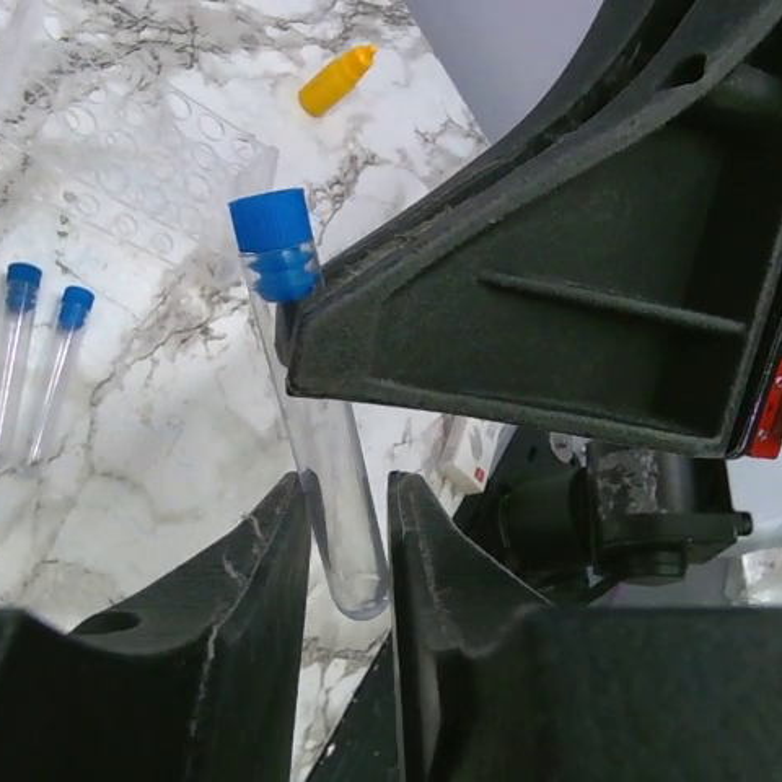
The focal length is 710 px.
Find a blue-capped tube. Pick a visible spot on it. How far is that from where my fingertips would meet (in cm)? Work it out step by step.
Where the fingertips would meet: pixel (353, 489), depth ≈ 14.9 cm
Blue-capped tube: pixel (77, 302), depth ≈ 30.1 cm
Ahead = object depth - fingertip depth = 30.1 - 14.9 = 15.2 cm
Right of the fingertips ≈ -12.6 cm
Down from the fingertips ≈ -6.0 cm
Distance = √(ahead² + right² + down²) = √(15.2² + (-12.6)² + (-6.0)²) = 20.6 cm
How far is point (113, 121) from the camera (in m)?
0.347
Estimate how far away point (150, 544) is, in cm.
30.7
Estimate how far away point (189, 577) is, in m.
0.090
